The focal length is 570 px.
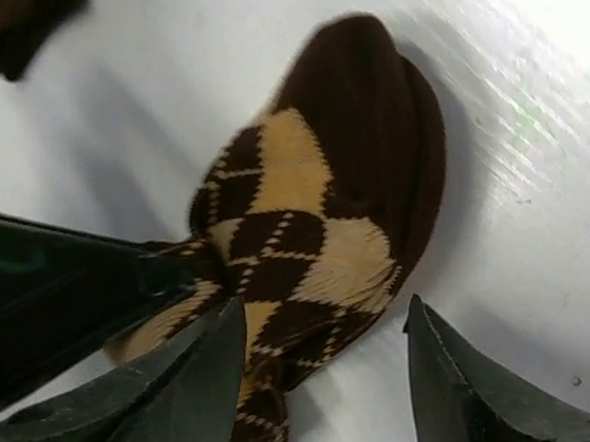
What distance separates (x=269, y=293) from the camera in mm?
178

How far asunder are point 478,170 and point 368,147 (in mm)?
32

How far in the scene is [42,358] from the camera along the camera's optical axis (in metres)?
0.18

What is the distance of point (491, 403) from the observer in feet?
0.26

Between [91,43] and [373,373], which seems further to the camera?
[91,43]

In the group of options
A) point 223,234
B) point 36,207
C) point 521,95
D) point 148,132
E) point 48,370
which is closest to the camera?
point 521,95

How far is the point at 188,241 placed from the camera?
0.699 feet

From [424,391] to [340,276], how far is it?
58 millimetres

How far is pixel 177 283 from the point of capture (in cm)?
19.8

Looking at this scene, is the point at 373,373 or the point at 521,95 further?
the point at 373,373

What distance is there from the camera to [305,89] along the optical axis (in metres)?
0.17

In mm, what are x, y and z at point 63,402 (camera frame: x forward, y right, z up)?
(85, -34, -27)

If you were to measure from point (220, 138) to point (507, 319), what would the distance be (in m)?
0.12

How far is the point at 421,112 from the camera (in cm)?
15.1

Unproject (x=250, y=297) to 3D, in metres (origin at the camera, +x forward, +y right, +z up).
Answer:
(0.182, -0.014, -0.025)

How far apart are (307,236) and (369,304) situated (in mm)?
29

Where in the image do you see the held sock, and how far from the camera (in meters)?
(305, 227), 0.176 meters

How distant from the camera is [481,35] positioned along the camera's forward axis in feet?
0.49
